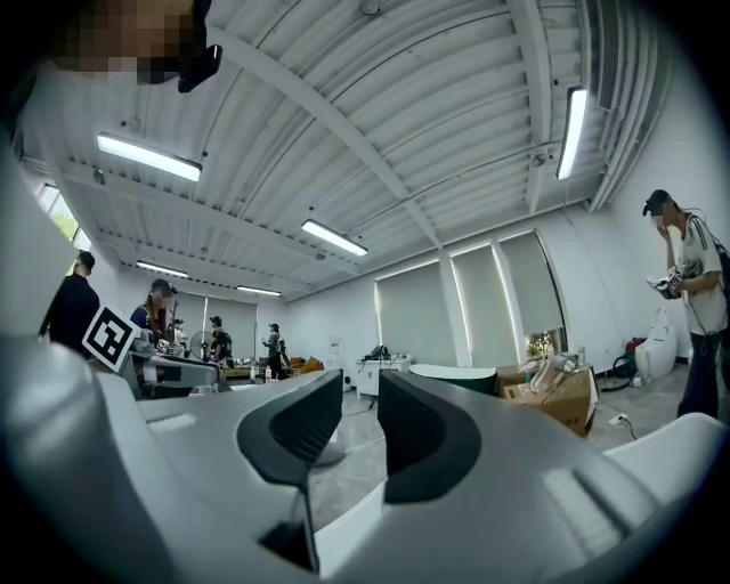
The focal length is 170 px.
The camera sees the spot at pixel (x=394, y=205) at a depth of 2.8 m.
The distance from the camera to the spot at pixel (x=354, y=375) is 3.9 m.
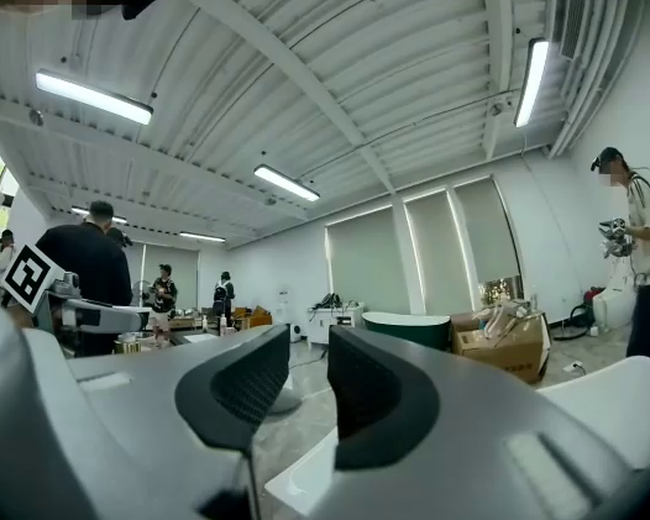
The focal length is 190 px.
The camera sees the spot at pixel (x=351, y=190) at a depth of 4.1 m.
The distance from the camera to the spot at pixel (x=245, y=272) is 5.4 m.
